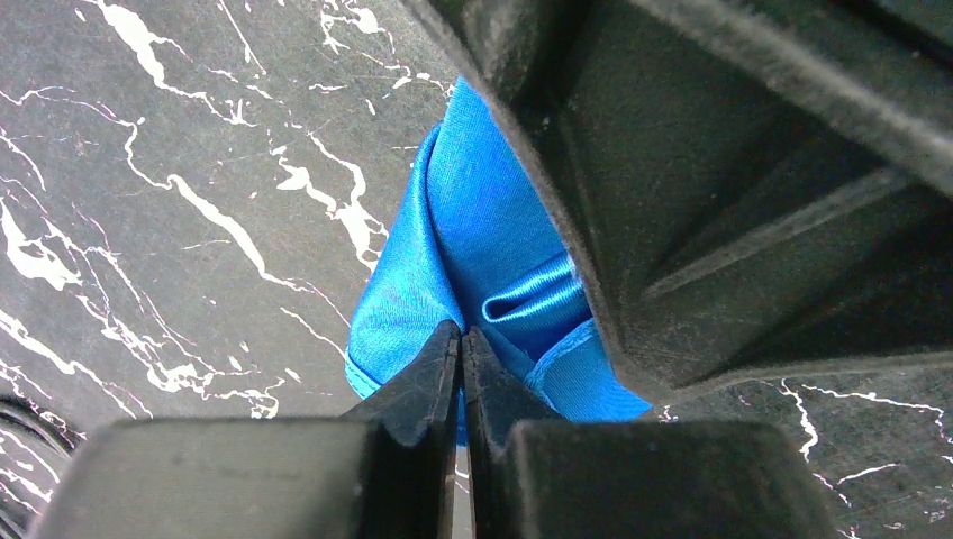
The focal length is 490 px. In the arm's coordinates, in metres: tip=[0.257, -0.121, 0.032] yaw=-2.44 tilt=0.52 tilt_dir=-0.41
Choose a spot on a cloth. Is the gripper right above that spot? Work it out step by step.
Cloth: at (474, 264)
Spot straight below the gripper: (475, 302)
Gap right in the image ≈ 0.004 m
Gap up in the image ≈ 0.022 m
Image right, in the arm's axes = (cos(yaw), sin(yaw)) = (cos(-2.44), sin(-2.44)) = (-0.764, -0.645)
Image up, in the arm's axes = (-sin(yaw), cos(yaw)) = (0.645, -0.764)
Move = gap right * image right + gap up * image up = 0.004 * (-0.764, -0.645) + 0.022 * (0.645, -0.764) = (0.011, -0.019) m
Goal = tip + move = (0.257, -0.121) + (0.011, -0.019) = (0.268, -0.140) m
Length of the move = sqrt(0.011^2 + (-0.019)^2) = 0.022 m
Lined up (within 0.02 m)? 0.022 >= 0.02, so no
